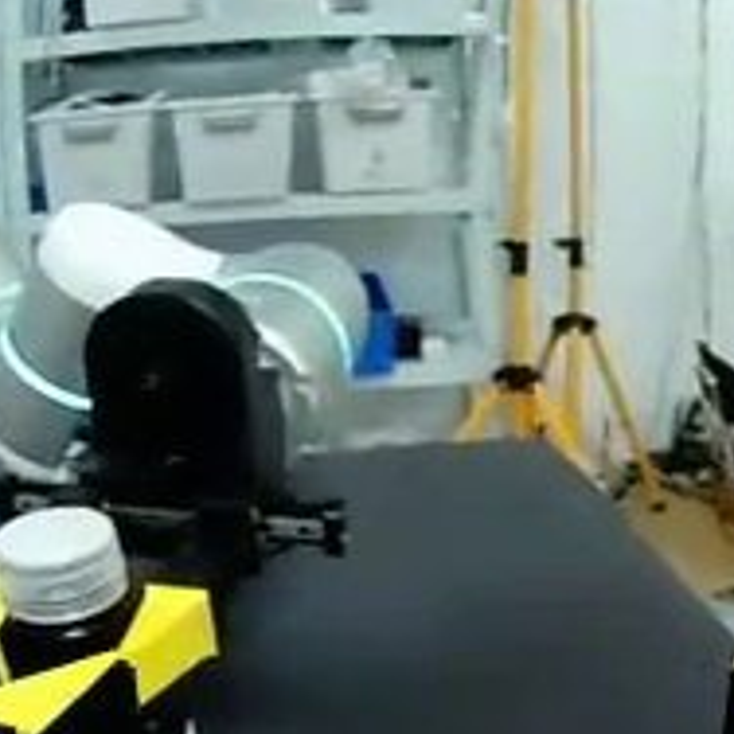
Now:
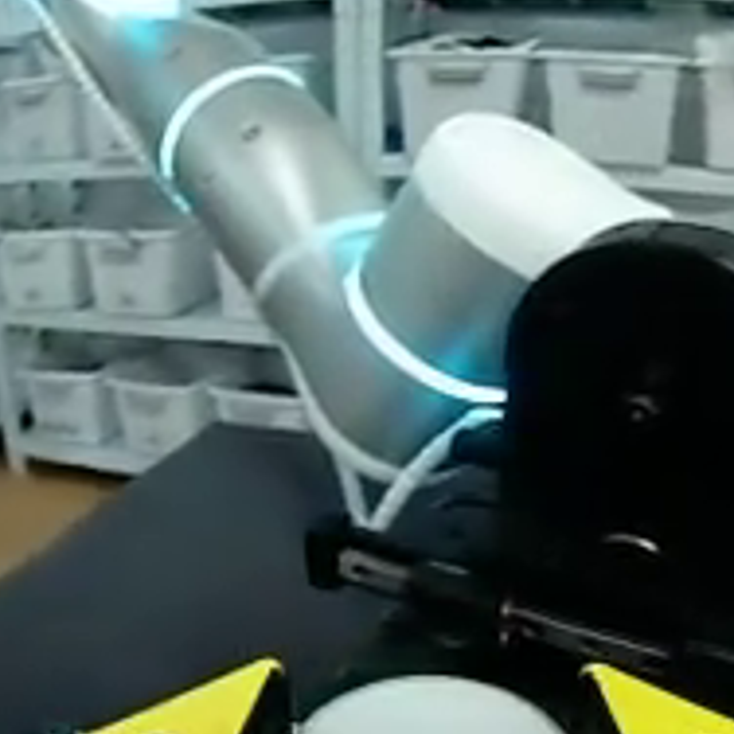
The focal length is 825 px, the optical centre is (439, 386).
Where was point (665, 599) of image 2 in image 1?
[196, 487]
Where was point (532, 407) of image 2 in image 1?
[111, 394]
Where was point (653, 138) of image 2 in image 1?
[275, 171]
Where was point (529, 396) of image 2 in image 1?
[108, 388]
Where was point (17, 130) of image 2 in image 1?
out of view
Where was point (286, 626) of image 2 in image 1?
hidden
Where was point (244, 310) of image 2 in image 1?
out of view
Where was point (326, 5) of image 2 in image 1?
out of view
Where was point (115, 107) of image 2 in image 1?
out of view
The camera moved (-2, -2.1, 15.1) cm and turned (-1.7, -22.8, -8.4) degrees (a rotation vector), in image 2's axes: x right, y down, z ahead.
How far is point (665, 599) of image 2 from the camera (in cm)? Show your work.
Same point in image 1: (196, 487)
Lens distortion: too large to triangulate
Estimated depth ≈ 16.6 cm
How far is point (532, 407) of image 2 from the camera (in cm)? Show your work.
Same point in image 1: (111, 394)
Lens distortion: too large to triangulate
Estimated depth ≈ 18.2 cm
